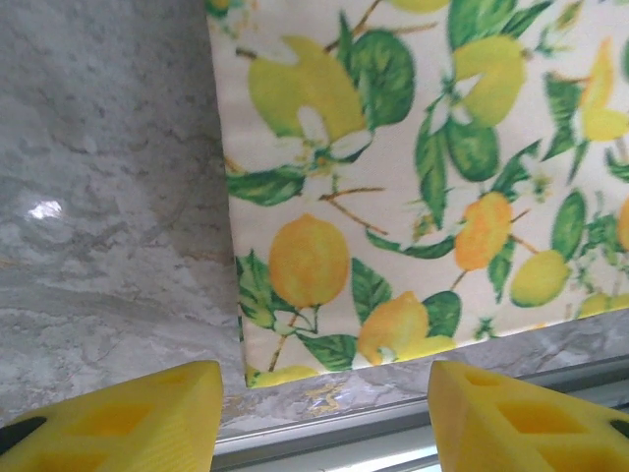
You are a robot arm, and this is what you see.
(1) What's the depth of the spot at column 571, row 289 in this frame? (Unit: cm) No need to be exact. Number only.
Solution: 14
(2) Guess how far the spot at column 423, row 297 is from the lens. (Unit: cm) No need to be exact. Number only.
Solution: 11
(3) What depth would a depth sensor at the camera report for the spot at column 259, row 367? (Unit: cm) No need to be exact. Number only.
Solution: 10
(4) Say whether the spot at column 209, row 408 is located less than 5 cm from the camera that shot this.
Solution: no
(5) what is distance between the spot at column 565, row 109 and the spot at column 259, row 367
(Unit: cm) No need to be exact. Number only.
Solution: 11
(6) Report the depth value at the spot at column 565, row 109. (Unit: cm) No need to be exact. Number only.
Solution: 11
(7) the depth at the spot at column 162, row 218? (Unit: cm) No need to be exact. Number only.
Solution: 9
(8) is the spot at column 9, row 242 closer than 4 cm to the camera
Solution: no
